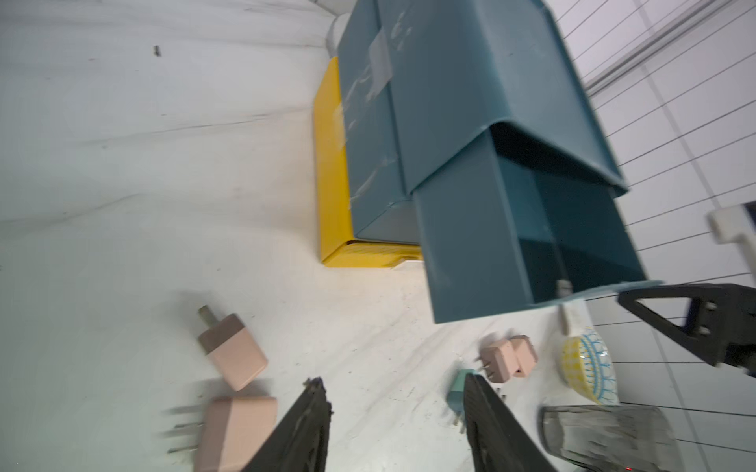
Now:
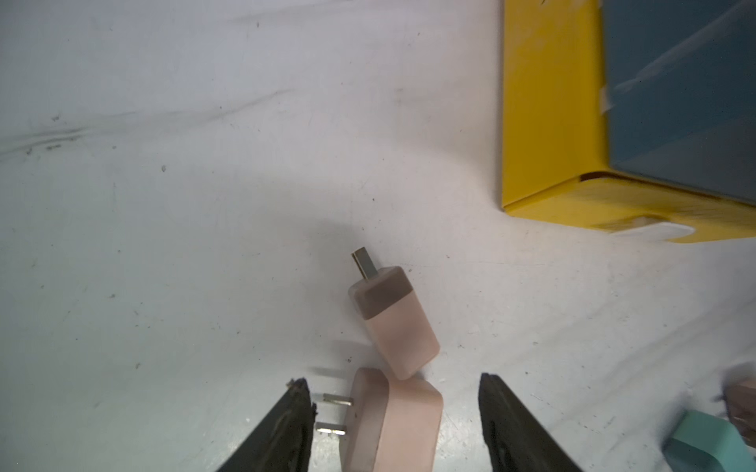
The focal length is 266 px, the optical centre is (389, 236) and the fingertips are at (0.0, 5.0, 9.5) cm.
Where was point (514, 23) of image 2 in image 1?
[320, 146]
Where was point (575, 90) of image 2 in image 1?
[340, 196]
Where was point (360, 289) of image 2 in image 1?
[206, 335]
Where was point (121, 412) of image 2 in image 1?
out of view
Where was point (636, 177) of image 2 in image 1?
[370, 240]
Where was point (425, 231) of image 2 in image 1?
[264, 286]
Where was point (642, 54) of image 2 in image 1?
[357, 183]
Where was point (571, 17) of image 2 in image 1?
[336, 155]
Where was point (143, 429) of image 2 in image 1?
out of view
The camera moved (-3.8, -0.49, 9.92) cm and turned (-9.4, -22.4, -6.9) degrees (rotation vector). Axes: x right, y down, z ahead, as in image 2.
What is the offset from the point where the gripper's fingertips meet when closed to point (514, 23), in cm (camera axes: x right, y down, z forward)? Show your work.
Same point in image 1: (320, 146)
Lens distortion: small
With the camera's turn undone = (320, 146) rotated by (9.4, 22.4, 6.9) degrees = (439, 94)
Disparity in x = 439 - 514 = -75 px
Pixels from centre = 439 - 389 = 50 px
Depth = (focal length * move right - pixels from centre * move ahead) / disparity = (266 * (-3.8) - 50 * 9.92) / (-75) = (-1010.8 - 496) / (-75) = -1506.8 / (-75) = 20.1 cm
Right of the camera: about 9.4 cm
Down from the camera: about -15.2 cm
From the fingertips = (right, down, depth) - fingertips = (9.4, -15.2, 20.1) - (0.0, 5.0, 9.5) = (9.4, -20.2, 10.6) cm
Between the fingers? no
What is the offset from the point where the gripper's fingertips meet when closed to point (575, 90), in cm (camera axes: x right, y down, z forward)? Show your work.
Same point in image 1: (340, 196)
Lens distortion: small
With the camera's turn undone = (340, 196) rotated by (9.4, 22.4, 6.9) degrees = (454, 149)
Disparity in x = 454 - 575 = -121 px
Pixels from centre = 454 - 389 = 65 px
Depth = (focal length * move right - pixels from centre * move ahead) / disparity = (266 * (-3.8) - 65 * 9.92) / (-121) = (-1010.8 - 644.8) / (-121) = -1655.6 / (-121) = 13.7 cm
Right of the camera: about 9.6 cm
Down from the camera: about -7.1 cm
From the fingertips = (right, down, depth) - fingertips = (9.6, -7.1, 13.7) - (0.0, 5.0, 9.5) = (9.6, -12.1, 4.2) cm
Between the fingers? no
